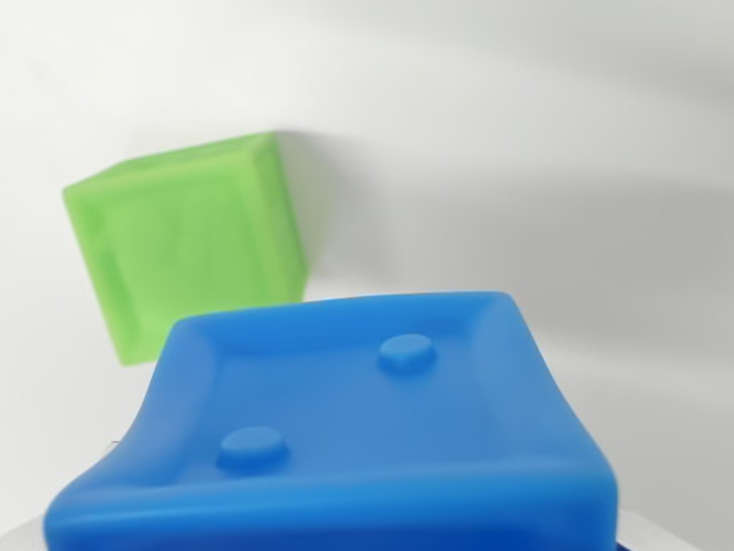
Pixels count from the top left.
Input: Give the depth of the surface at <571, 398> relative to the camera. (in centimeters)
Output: Approx. 27.2 cm
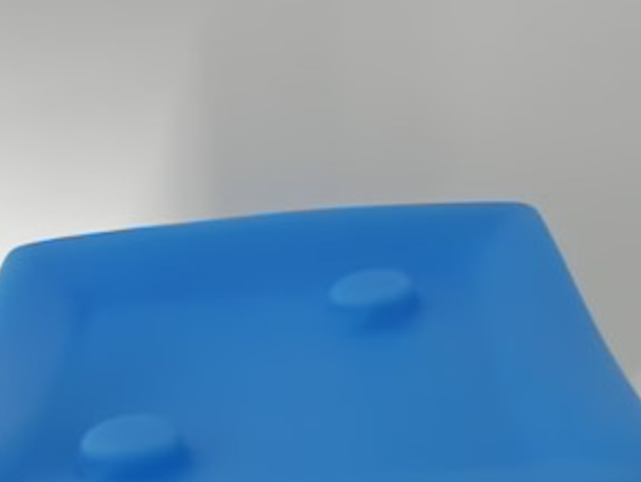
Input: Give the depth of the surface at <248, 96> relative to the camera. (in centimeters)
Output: Approx. 13.7 cm
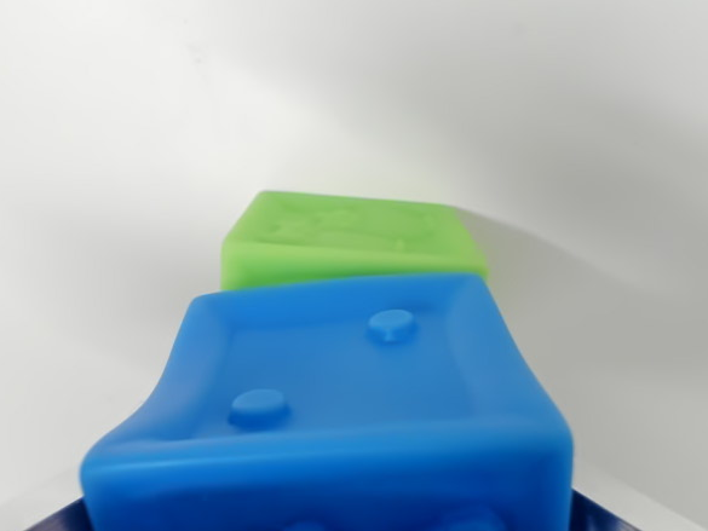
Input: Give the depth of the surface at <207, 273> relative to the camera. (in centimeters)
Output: Approx. 17.8 cm
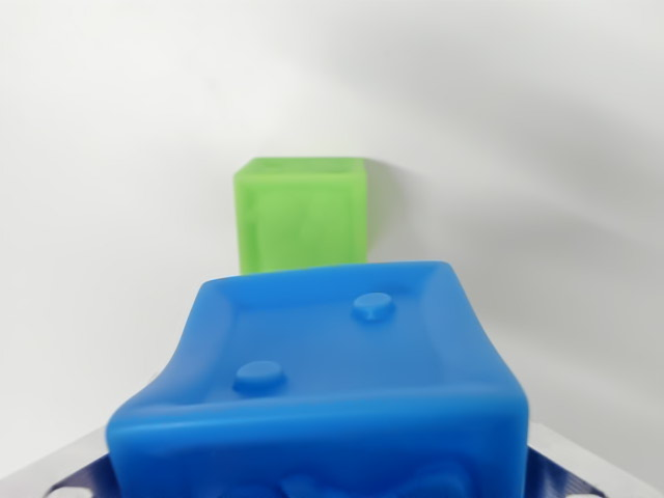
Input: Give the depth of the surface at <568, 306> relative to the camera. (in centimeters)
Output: Approx. 27.9 cm
